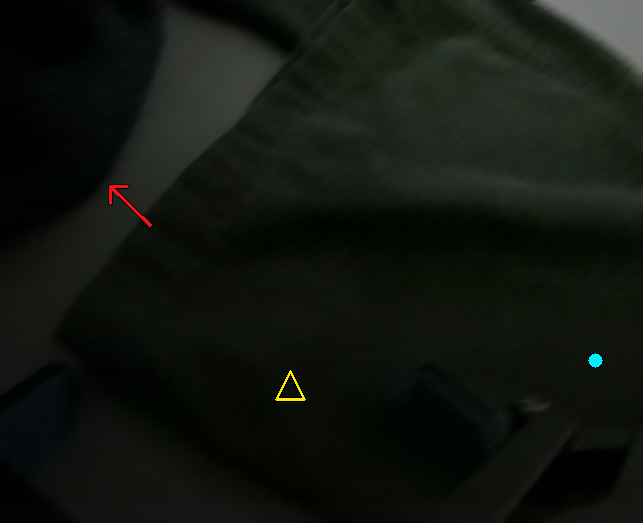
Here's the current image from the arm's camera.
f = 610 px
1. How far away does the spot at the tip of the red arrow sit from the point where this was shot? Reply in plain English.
Around 18.7 cm.
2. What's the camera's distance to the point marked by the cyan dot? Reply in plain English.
I'd say 17.4 cm.
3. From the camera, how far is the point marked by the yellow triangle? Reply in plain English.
Approximately 14.7 cm.
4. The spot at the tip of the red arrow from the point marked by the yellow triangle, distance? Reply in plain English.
My estimate is 9.1 cm.
